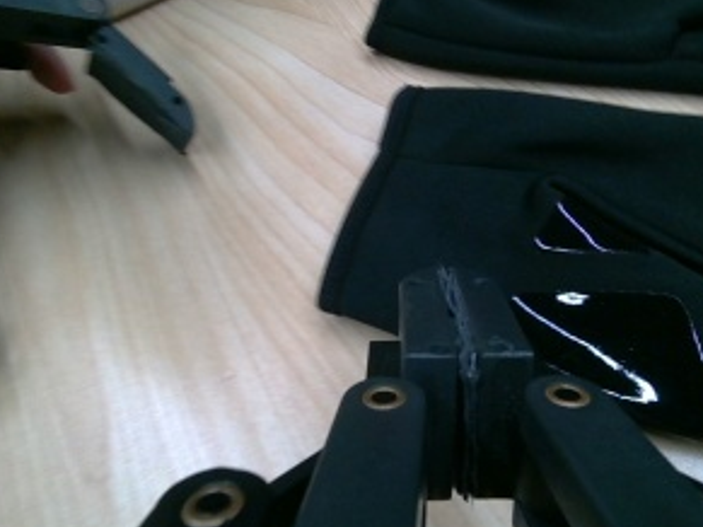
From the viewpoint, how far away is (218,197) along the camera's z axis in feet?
0.603

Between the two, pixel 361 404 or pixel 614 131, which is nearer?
pixel 361 404

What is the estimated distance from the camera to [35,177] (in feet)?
0.676

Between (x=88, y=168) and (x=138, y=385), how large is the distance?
9.6 centimetres

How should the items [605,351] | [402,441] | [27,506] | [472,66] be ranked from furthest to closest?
[472,66], [27,506], [605,351], [402,441]

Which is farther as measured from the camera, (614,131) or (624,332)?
(614,131)

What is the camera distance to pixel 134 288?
0.553ft

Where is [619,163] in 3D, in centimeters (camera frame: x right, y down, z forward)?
(7.8, -2.9, 14.6)

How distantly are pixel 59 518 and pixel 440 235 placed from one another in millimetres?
118

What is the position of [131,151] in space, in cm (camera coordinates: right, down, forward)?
(-8.2, -4.2, 20.5)

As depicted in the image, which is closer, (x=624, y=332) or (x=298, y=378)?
(x=624, y=332)

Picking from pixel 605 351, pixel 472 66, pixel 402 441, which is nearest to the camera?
pixel 402 441

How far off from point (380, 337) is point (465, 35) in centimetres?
12.1

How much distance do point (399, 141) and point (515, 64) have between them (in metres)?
0.059

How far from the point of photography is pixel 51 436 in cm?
14.6

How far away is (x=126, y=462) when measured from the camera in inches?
5.40

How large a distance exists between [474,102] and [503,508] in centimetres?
11.7

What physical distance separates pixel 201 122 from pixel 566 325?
0.516ft

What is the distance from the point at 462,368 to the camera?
0.074 metres

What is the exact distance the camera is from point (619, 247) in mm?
135

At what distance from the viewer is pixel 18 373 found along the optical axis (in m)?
0.159

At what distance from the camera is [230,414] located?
0.139 m

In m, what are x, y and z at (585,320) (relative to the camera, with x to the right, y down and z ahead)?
(0.051, 0.012, 0.111)
